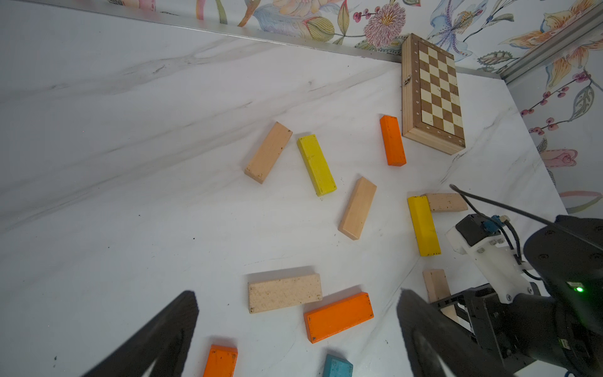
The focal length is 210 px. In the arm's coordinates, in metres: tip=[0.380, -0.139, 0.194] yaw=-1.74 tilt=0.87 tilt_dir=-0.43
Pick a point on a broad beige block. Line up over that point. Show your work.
Broad beige block: pixel (279, 293)
Spot straight below the gripper: (257, 282)
Error right in the picture ≈ 0.026 m
Error up in the picture ≈ -0.011 m
Picture right, in the arm's axes = (cos(yaw), sin(yaw)) = (cos(-1.74), sin(-1.74)) = (-0.168, -0.986)
Picture up, in the arm's axes = (-sin(yaw), cos(yaw)) = (0.986, -0.168)
Move = error right × picture right + error up × picture up = 0.026 × (-0.168, -0.986) + (-0.011) × (0.986, -0.168) = (-0.015, -0.024) m
Goal = tip + move = (0.380, -0.139) + (-0.015, -0.024) = (0.365, -0.163) m
Distance to move = √((-0.015)² + (-0.024)²) = 0.028 m
Already lined up (within 0.02 m)? 0.028 ≥ 0.02, so no
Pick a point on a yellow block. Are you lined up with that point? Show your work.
Yellow block: pixel (312, 156)
Spot straight below the gripper: (257, 282)
Error right in the picture ≈ 0.071 m
Error up in the picture ≈ 0.162 m
Picture right, in the arm's axes = (cos(yaw), sin(yaw)) = (cos(-1.74), sin(-1.74)) = (-0.168, -0.986)
Picture up, in the arm's axes = (-sin(yaw), cos(yaw)) = (0.986, -0.168)
Move = error right × picture right + error up × picture up = 0.071 × (-0.168, -0.986) + 0.162 × (0.986, -0.168) = (0.148, -0.097) m
Goal = tip + move = (0.380, -0.139) + (0.148, -0.097) = (0.528, -0.236) m
Distance to move = √(0.148² + (-0.097)²) = 0.177 m
Lined up (within 0.02 m)? 0.177 ≥ 0.02, so no
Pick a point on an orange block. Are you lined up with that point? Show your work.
Orange block: pixel (342, 314)
Spot straight below the gripper: (257, 282)
Error right in the picture ≈ 0.106 m
Error up in the picture ≈ -0.036 m
Picture right, in the arm's axes = (cos(yaw), sin(yaw)) = (cos(-1.74), sin(-1.74)) = (-0.168, -0.986)
Picture up, in the arm's axes = (-sin(yaw), cos(yaw)) = (0.986, -0.168)
Move = error right × picture right + error up × picture up = 0.106 × (-0.168, -0.986) + (-0.036) × (0.986, -0.168) = (-0.053, -0.098) m
Goal = tip + move = (0.380, -0.139) + (-0.053, -0.098) = (0.327, -0.237) m
Distance to move = √((-0.053)² + (-0.098)²) = 0.111 m
Lined up (within 0.02 m)? 0.111 ≥ 0.02, so no
